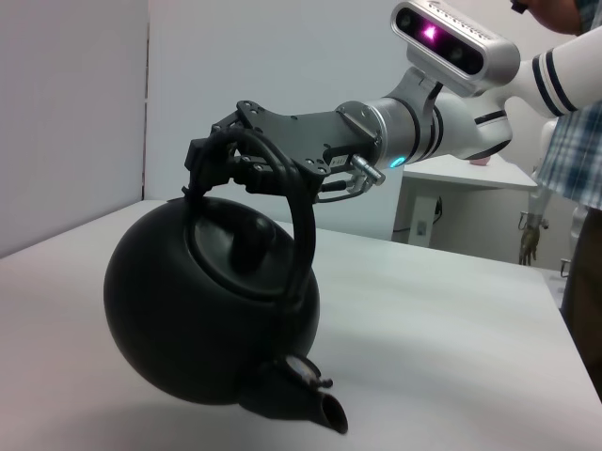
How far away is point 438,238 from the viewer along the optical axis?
6.785 ft

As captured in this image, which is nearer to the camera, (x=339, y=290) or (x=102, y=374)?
(x=102, y=374)

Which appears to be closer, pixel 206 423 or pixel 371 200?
pixel 206 423

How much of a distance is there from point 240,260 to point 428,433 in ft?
0.681

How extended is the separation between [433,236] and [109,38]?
1512 millimetres

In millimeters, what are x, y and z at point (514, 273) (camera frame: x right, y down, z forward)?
(286, 60, 750)

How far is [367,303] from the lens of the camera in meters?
0.609

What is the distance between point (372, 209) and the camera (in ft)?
2.758

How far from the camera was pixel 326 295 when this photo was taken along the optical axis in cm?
61.5

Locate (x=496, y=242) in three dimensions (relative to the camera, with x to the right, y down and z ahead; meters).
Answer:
(0.810, 0.061, 2.314)

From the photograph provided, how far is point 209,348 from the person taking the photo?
10.93 inches

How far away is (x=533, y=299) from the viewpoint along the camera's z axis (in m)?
0.672

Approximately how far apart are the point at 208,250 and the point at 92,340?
235mm

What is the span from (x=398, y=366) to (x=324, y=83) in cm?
45.0

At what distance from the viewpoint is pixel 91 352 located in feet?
1.499

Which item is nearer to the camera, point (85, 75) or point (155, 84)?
point (85, 75)

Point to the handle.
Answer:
(282, 174)

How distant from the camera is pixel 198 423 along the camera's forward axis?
0.387 meters
